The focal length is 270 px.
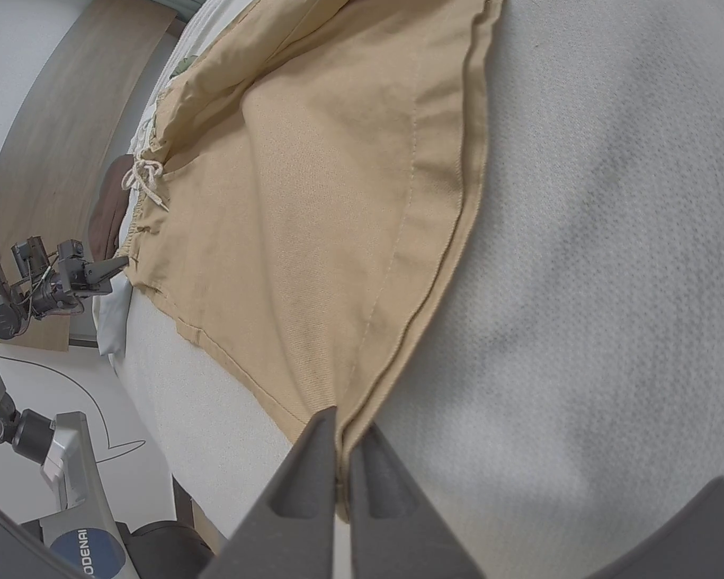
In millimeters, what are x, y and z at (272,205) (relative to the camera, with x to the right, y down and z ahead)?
(-41, -38, 119)

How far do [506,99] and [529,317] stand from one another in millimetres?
69

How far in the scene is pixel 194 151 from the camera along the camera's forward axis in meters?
0.226

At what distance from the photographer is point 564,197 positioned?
0.063 m

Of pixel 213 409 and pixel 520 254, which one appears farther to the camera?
pixel 213 409

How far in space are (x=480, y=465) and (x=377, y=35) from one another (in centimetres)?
18.1

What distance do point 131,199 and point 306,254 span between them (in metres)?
0.519

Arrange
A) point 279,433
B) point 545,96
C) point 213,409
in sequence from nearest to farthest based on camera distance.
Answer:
point 545,96 → point 279,433 → point 213,409

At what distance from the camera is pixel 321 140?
10.9 cm

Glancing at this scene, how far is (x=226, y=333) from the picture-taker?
0.504 ft

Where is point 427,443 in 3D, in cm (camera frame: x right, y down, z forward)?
(2.1, 4.9, 8.1)

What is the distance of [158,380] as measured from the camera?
237 mm

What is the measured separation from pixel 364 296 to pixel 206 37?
2.240ft

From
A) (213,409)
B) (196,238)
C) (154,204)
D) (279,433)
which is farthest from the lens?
(154,204)

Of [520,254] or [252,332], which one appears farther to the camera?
[252,332]

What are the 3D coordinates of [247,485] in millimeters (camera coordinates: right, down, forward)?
(-64, 116, 133)

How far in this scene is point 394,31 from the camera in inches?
3.82

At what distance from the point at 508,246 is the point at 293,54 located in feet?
0.577

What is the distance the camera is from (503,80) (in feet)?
0.238

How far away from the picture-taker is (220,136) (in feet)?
0.646

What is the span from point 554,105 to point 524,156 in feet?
0.068

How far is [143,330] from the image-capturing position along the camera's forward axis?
288mm

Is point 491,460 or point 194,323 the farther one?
point 194,323
